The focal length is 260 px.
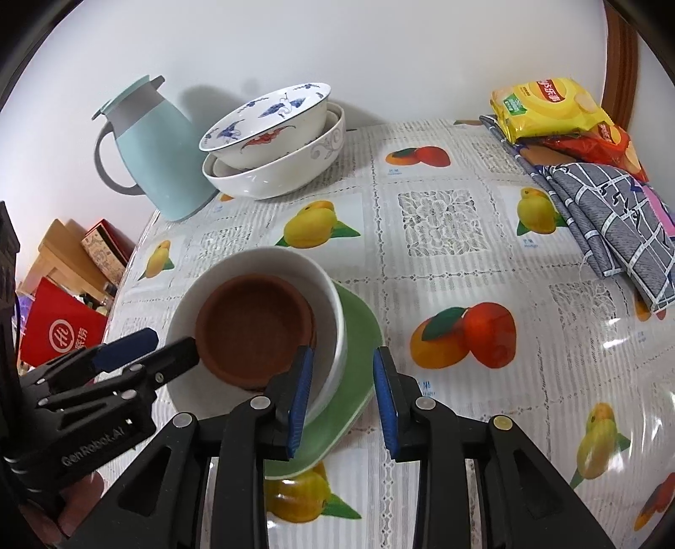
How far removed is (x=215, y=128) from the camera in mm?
284

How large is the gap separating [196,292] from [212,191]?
0.28m

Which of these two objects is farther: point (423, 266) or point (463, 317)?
point (423, 266)

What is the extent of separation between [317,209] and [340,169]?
0.282 feet

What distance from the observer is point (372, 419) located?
16.3cm

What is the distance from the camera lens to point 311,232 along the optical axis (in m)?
0.25

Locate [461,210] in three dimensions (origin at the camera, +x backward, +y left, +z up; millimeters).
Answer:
(-234, -119, 78)

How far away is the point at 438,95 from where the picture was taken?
314mm

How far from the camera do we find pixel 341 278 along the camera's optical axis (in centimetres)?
22.2

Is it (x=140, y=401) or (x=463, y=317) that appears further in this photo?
(x=463, y=317)

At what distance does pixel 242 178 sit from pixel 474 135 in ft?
1.07

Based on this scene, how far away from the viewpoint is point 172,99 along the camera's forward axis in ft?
0.93

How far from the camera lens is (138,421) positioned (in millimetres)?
67

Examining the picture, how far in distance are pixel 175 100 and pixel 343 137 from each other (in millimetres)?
320

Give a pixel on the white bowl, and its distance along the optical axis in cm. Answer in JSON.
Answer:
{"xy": [253, 262], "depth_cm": 15.0}

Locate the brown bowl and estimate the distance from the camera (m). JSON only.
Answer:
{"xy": [253, 325], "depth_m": 0.137}

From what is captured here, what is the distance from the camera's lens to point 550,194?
20.9cm

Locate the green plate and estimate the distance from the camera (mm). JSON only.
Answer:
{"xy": [363, 333], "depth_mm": 156}

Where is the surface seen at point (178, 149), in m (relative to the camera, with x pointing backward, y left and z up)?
(-0.275, 0.232, 0.195)

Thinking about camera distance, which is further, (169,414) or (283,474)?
(169,414)

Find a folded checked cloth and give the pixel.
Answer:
(607, 211)
